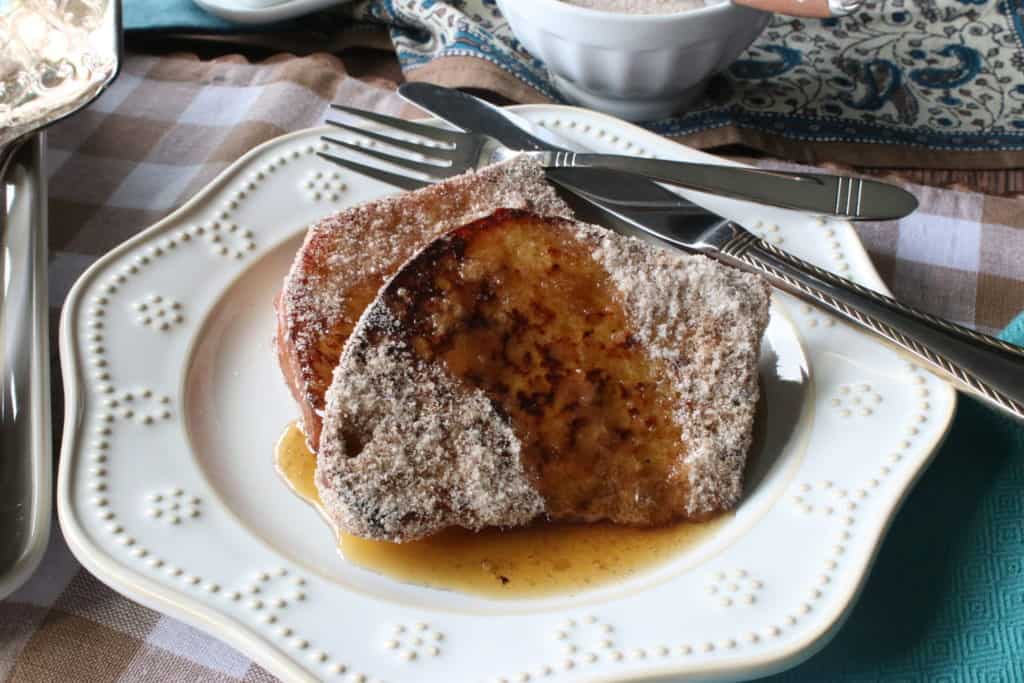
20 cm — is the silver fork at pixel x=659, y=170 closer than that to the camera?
No
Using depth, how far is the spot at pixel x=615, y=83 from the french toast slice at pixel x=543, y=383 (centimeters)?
About 18.5 cm
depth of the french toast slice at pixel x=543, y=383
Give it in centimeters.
About 40.9 cm
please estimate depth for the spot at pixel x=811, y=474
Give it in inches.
About 16.1 in
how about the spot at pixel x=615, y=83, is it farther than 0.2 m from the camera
Yes
